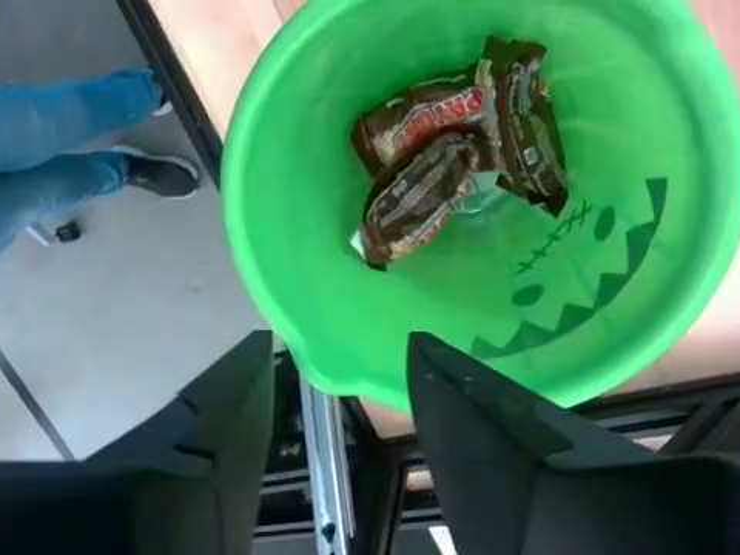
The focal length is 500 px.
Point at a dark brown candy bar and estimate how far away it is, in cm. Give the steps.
Position in the image: (423, 185)
Edge pixels: (362, 249), (480, 132)
Span in the image = √((480 − 362)² + (249 − 132)²) = 166 px
Physical span ≈ 8.2 cm
Distance from the camera = focal length × physical span / span in the image = 500 × 8.2 / 166 = 24.7 cm
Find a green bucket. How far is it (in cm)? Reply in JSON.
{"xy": [566, 295], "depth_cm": 21.4}
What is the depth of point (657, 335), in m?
0.17
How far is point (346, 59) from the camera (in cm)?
19.8
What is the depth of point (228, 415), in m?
0.07
